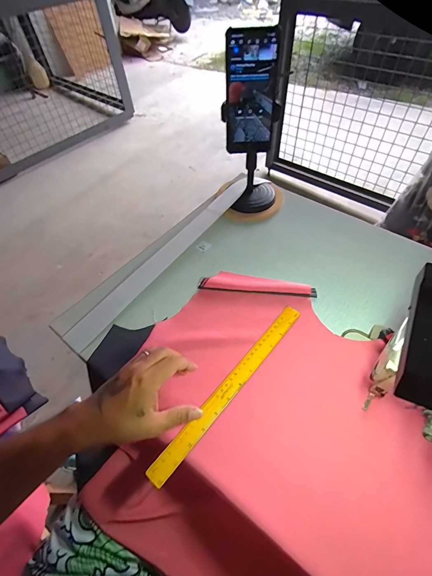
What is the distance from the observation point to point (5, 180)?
2.078 meters

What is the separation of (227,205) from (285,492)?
0.499m

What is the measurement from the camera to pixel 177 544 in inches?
16.31

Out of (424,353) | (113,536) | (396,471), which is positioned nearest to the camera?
(424,353)

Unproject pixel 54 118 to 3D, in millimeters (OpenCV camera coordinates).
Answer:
(-1165, -1224, 2153)

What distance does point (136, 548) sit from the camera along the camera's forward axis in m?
0.409

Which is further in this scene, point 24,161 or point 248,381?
point 24,161

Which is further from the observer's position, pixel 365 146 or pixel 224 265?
pixel 365 146

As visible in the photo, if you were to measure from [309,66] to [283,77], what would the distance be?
138 millimetres

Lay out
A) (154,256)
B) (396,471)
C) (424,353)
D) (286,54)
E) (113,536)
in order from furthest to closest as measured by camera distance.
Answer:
(286,54), (154,256), (113,536), (396,471), (424,353)

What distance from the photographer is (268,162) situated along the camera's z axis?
6.466ft

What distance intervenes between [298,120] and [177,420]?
1844 millimetres

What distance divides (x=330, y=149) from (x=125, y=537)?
1876 millimetres

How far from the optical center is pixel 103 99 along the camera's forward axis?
2313 millimetres

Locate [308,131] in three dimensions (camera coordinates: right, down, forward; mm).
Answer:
(534, -907, 1729)

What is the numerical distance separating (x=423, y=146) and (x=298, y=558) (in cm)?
167.1

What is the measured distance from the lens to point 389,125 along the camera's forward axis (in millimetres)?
1433

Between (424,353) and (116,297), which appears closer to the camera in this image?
(424,353)

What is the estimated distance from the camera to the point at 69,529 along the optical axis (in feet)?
1.361

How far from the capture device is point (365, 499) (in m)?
0.339

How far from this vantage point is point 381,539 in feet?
1.040

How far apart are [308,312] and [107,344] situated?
32.3cm

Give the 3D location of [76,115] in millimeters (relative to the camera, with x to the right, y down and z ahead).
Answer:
(-1057, -1304, 2254)
